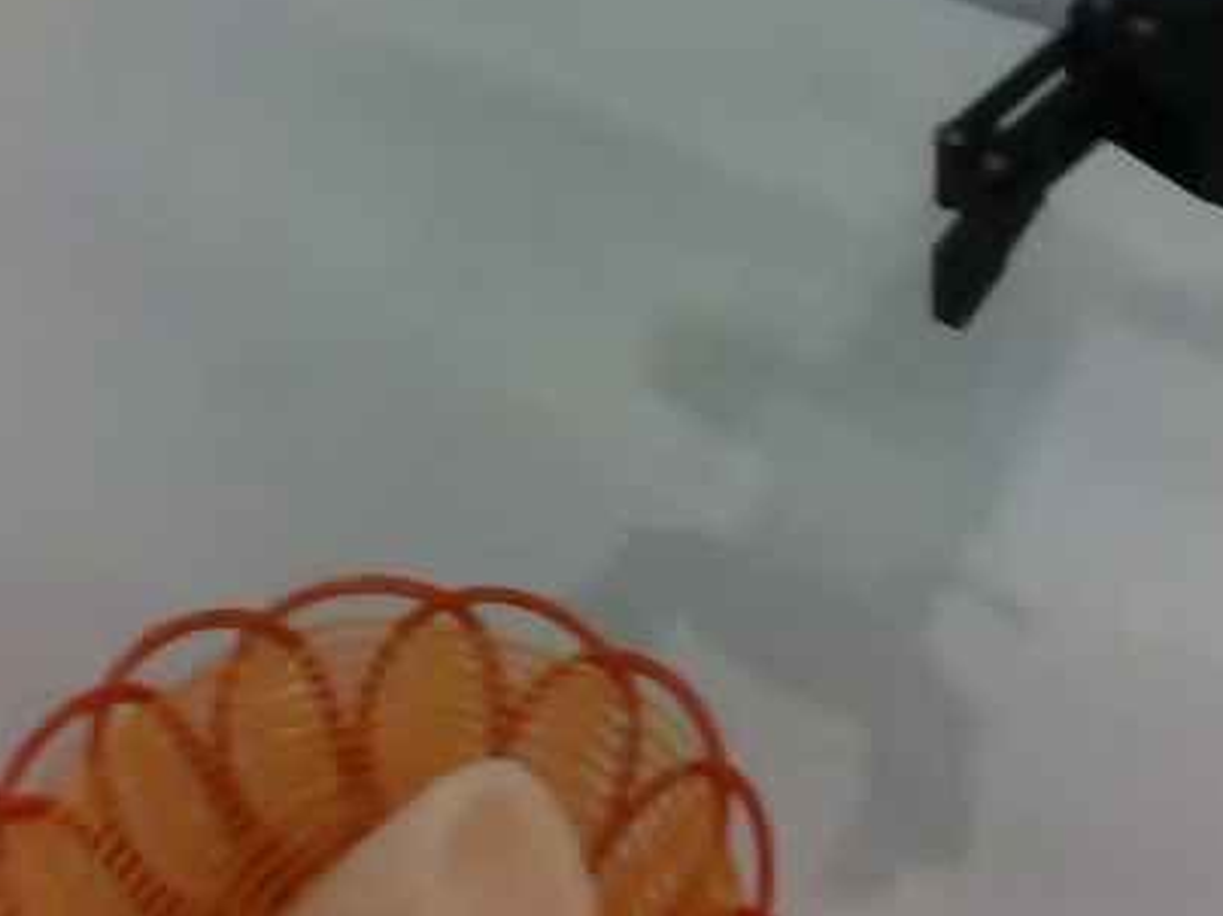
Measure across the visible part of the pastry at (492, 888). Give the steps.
True size ~ 4.7 cm
Edge pixels: (311, 888), (593, 888)
Size in the image = 593 - 311 = 282 px
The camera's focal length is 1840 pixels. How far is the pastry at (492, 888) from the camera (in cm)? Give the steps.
Depth = focal length * true size / size in the image = 1840 * 4.7 / 282 = 30.7 cm
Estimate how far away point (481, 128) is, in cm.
63.4
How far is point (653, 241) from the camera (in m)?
0.600
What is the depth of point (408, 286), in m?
0.543
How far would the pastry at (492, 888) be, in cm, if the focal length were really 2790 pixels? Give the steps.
Depth = focal length * true size / size in the image = 2790 * 4.7 / 282 = 46.5 cm
